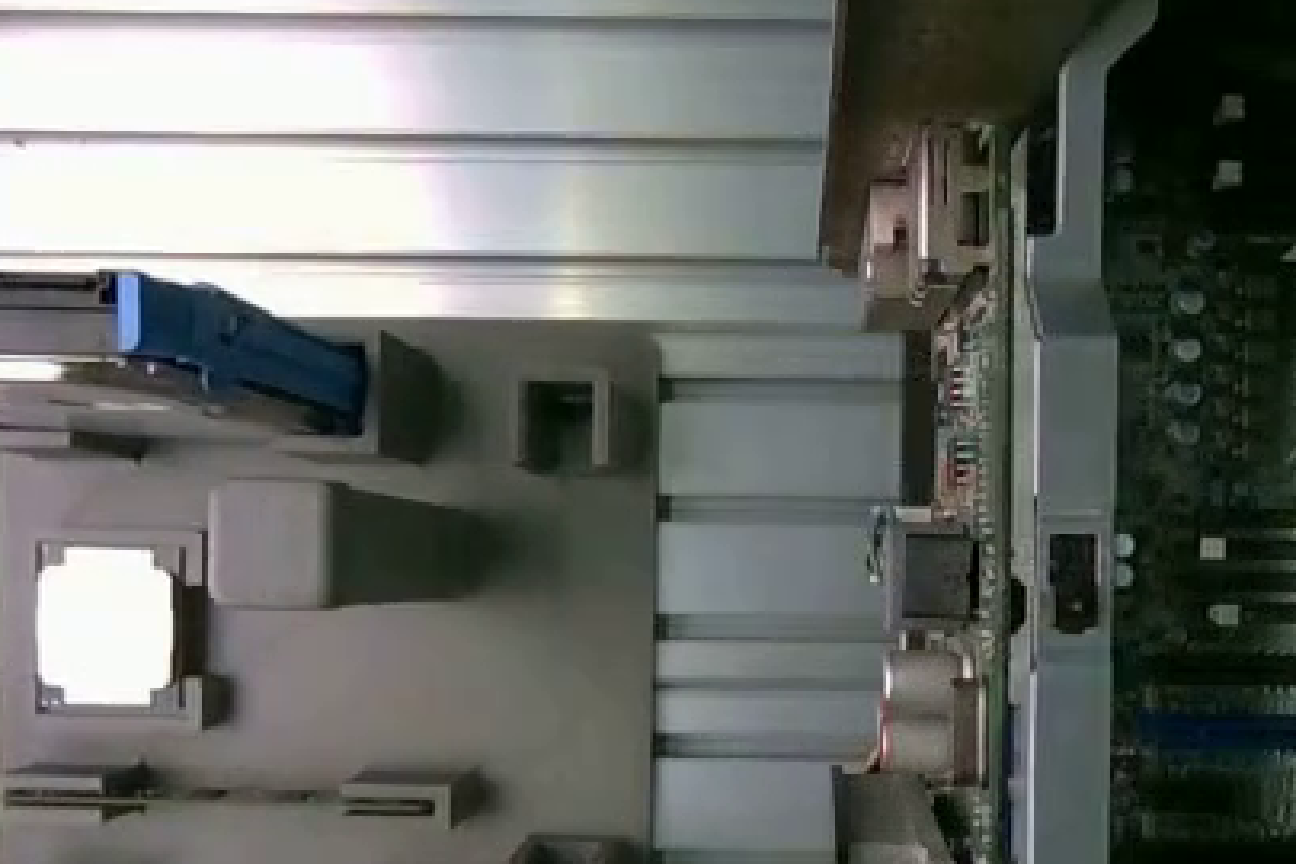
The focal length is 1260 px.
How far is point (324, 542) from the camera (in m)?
0.276
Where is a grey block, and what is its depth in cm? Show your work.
Location: (299, 545)
Edges: (347, 488), (347, 603)
Apparent size = 603 - 488 = 115 px
Physical size ≈ 2.6 cm
Distance = focal length × physical size / apparent size = 1260 × 2.6 / 115 = 28.5 cm
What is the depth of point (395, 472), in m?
0.413
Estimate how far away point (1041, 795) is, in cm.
25.5
